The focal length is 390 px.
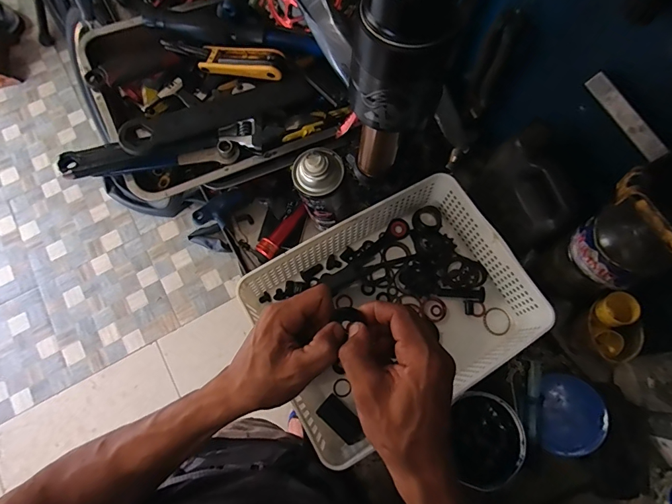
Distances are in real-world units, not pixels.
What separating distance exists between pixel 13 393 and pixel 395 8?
1.786m

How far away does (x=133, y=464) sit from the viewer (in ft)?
1.102

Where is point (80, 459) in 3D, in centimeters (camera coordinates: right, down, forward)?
(-22.3, 18.2, 34.7)

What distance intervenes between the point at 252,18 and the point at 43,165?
5.124ft

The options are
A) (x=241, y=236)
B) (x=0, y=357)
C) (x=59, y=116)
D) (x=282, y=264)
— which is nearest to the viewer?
(x=282, y=264)

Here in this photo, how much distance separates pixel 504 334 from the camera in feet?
1.778

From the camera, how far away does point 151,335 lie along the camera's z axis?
1448 mm

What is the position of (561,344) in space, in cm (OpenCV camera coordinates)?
(33.1, 13.5, 56.5)

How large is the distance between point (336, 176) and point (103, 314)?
138.0 centimetres

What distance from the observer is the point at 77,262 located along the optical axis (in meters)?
1.549

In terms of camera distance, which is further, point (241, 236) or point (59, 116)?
point (59, 116)

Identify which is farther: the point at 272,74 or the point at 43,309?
the point at 43,309

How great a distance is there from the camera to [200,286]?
59.04 inches

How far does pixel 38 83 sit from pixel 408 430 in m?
2.304

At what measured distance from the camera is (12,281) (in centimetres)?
153.5

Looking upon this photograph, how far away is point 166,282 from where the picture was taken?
4.967ft

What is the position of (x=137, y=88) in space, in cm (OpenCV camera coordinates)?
(-30.1, -24.9, 60.1)

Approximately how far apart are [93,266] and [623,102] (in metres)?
1.700

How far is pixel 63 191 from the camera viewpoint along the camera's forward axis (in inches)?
64.08

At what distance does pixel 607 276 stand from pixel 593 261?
1.9 cm

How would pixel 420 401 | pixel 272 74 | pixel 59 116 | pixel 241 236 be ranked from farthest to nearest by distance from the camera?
pixel 59 116 > pixel 241 236 > pixel 272 74 > pixel 420 401

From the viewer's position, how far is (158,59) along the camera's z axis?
0.593m

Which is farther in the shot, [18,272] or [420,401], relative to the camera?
[18,272]
